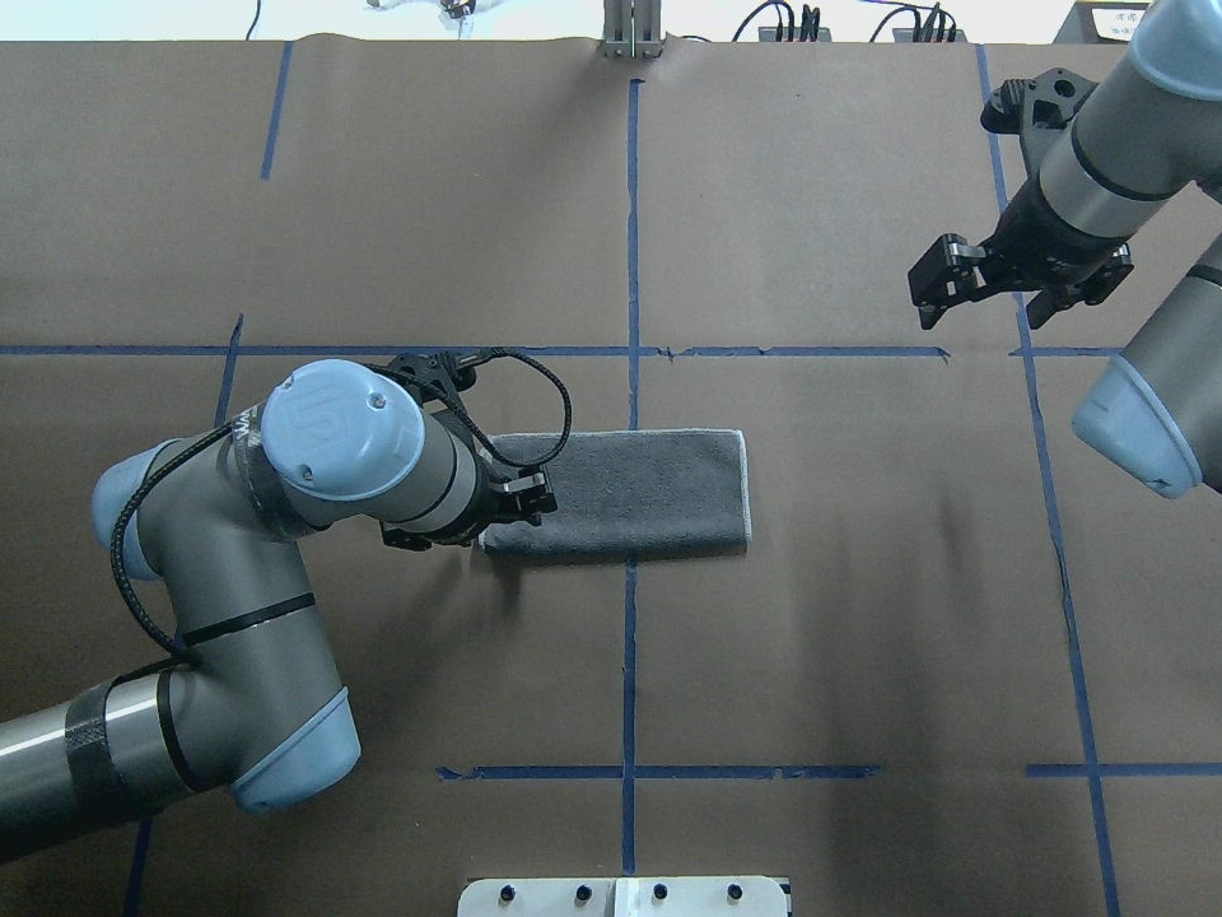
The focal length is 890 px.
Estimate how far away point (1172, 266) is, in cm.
93.8
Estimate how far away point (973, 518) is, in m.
0.84
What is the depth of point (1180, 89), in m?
0.45
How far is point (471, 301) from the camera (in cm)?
92.2
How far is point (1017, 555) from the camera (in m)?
0.82
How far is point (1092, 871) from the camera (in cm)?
73.2
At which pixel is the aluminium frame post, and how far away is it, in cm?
(632, 28), 99.1 cm
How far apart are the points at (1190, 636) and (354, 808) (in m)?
0.74
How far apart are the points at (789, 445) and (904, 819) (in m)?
0.34
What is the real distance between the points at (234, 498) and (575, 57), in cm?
72.7
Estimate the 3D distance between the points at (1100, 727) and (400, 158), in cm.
89.6
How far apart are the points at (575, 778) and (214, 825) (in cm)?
30.0
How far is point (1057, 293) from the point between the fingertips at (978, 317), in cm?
7.7
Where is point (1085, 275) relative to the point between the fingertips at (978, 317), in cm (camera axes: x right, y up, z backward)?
2.6, 0.8, 12.8
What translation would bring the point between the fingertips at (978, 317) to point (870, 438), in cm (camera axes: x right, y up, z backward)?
-5.5, -9.6, -13.6
